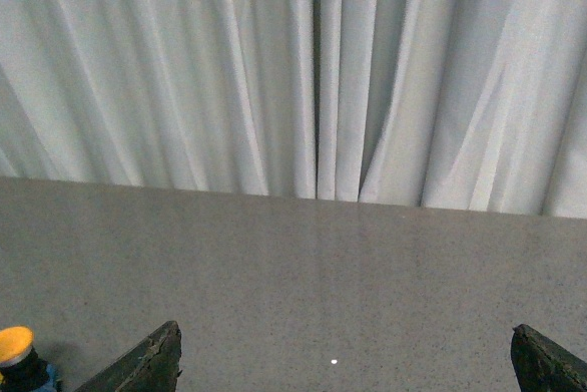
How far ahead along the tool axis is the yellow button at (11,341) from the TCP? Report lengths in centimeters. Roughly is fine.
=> 17 centimeters in the pointing direction.
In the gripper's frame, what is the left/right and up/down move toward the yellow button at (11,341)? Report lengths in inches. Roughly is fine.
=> Go 10 inches to the left and 6 inches down.
